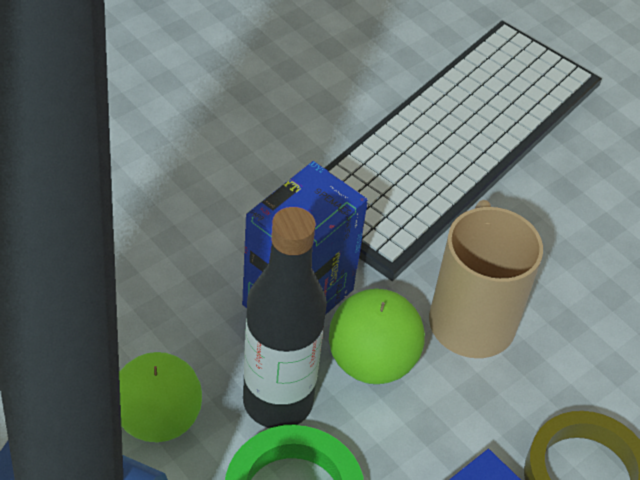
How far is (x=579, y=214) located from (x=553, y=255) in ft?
0.20

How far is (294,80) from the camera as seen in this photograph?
1.29 meters

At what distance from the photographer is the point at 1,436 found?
1003 millimetres

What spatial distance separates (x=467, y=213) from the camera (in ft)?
3.42

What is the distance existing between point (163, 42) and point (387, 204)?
321 millimetres

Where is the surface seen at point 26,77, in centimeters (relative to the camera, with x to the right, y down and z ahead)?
(-11.5, -6.4, 48.7)

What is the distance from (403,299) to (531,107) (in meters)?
0.33

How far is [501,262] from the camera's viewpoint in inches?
43.02

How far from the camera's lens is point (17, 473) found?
73.0 cm

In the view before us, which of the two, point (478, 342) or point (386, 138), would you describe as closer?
point (478, 342)

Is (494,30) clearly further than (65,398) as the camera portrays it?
Yes

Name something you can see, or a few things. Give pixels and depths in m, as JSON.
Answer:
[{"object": "bottle", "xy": [284, 326], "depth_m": 0.915}, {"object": "keyboard", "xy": [456, 141], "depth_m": 1.225}]

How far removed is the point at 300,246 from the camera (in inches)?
33.98

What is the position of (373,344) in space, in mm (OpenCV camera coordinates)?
(43, 85, 1007)

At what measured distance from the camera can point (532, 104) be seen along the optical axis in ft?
4.15

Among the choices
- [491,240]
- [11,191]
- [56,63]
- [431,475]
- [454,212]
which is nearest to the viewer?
[56,63]

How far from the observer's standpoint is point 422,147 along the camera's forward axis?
1220mm

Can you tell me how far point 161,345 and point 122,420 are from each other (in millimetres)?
108
